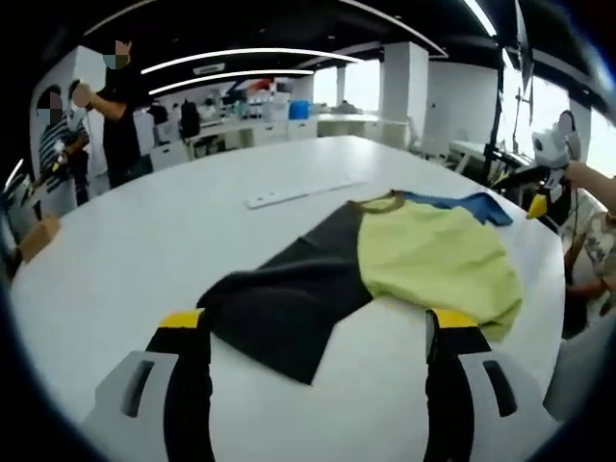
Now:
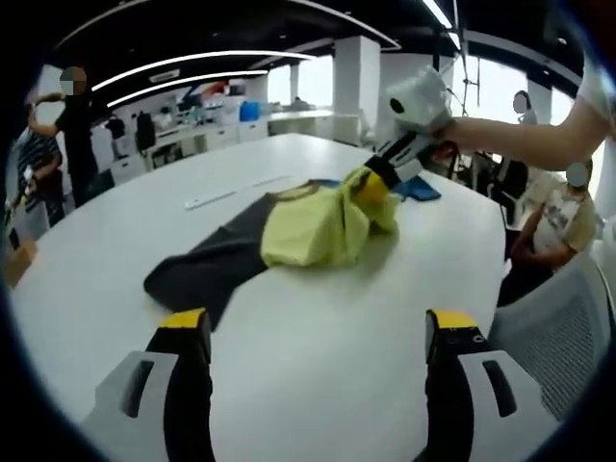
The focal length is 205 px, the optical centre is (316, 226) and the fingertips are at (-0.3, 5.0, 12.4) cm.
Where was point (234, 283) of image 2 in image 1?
[333, 318]
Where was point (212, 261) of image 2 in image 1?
[295, 285]
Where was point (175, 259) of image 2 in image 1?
[243, 278]
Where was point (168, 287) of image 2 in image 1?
[237, 319]
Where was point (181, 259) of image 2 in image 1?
[251, 279]
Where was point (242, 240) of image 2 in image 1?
[332, 259]
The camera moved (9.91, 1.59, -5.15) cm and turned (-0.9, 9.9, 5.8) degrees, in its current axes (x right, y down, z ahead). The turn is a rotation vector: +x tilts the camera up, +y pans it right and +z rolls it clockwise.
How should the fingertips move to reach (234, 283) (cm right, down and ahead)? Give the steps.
In image 1: (333, 318)
Lens distortion: too large to triangulate
Depth ≈ 24.2 cm
Right of the camera ≈ -10.6 cm
Down from the camera ≈ 7.4 cm
From the fingertips = (right, down, depth) - fingertips = (-10.6, 7.4, 24.2) - (-0.3, 5.0, 12.4) = (-10.3, 2.4, 11.8) cm
Is that point where the fingertips would close? no
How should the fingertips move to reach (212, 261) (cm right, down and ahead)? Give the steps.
In image 1: (295, 285)
Lens distortion: too large to triangulate
Depth ≈ 26.6 cm
Right of the camera ≈ -15.1 cm
Down from the camera ≈ 5.0 cm
From the fingertips = (right, down, depth) - fingertips = (-15.1, 5.0, 26.6) - (-0.3, 5.0, 12.4) = (-14.8, 0.0, 14.2) cm
Is that point where the fingertips would close? no
